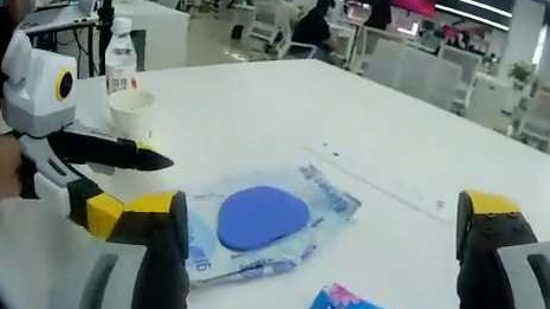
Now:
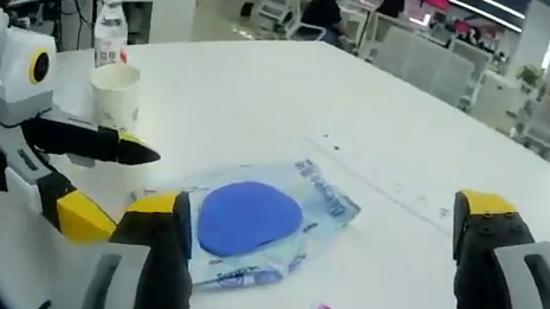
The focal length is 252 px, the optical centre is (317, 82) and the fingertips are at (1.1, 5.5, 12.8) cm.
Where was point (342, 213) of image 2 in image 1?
[344, 208]
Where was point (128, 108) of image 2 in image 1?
[144, 127]
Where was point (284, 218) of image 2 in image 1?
[294, 216]
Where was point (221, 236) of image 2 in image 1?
[240, 233]
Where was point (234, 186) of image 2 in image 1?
[248, 191]
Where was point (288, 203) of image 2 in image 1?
[297, 203]
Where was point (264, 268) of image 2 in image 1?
[279, 259]
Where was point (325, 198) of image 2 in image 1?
[329, 196]
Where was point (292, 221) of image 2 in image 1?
[302, 219]
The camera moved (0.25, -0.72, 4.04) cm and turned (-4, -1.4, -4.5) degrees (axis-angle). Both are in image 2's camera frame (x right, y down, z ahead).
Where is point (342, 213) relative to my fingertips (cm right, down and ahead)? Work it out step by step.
Match in image 1: (344, 208)
Lens distortion: large, but it mostly cancels out here
Without the rotation = (344, 208) rotated by (4, 1.4, 4.5) degrees = (340, 189)
Parallax in y = 189 - 213 = -24 px
Pixels from centre = 189 - 82 = 107 px
Depth = (focal length * move down - pixels from centre * move ahead) / parallax = (252 * (-0.72) - 107 * 4.04) / (-24) = (-181.44 - 432.28) / (-24) = -613.72 / (-24) = 25.6 cm
Right of the camera ~ 2.7 cm
Down from the camera ~ 14.7 cm
From the fingertips = (right, down, depth) - fingertips = (2.7, 14.7, 25.6) - (1.1, 5.5, 12.8) = (1.6, 9.2, 12.8) cm
Between the fingers? no
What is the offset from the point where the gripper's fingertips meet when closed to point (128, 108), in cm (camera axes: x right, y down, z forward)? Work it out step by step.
Match in image 1: (144, 127)
Lens distortion: too large to triangulate
Depth ~ 23.3 cm
Right of the camera ~ -22.3 cm
Down from the camera ~ 3.0 cm
From the fingertips = (right, down, depth) - fingertips = (-22.3, 3.0, 23.3) - (1.1, 5.5, 12.8) = (-23.4, -2.5, 10.5) cm
Between the fingers? no
